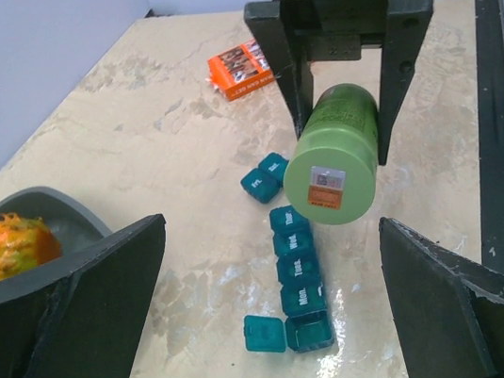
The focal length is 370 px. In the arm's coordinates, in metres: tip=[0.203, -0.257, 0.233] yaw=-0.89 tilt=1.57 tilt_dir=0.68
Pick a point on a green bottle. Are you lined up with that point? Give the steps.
Green bottle: pixel (333, 169)
Going straight down, the gripper lands at: (348, 364)
Offset right in the image ≈ 0.025 m (measured in the arm's xy plane; from this camera angle, the point appears left of the landing spot)
Offset up in the image ≈ 0.045 m
Image right, in the arm's axes = (cos(yaw), sin(yaw)) = (cos(-0.89), sin(-0.89)) = (0.629, -0.777)
Image up, in the arm's axes = (-sin(yaw), cos(yaw)) = (0.777, 0.629)
Move = offset right · image right + offset up · image up = 0.025 · (0.629, -0.777) + 0.045 · (0.777, 0.629) = (0.051, 0.009) m
Goal = tip + move = (0.203, -0.257) + (0.051, 0.009) = (0.254, -0.248) m
Distance to move = √(0.051² + 0.009²) = 0.052 m
Lined up (within 0.02 m)? 0.052 ≥ 0.02, so no
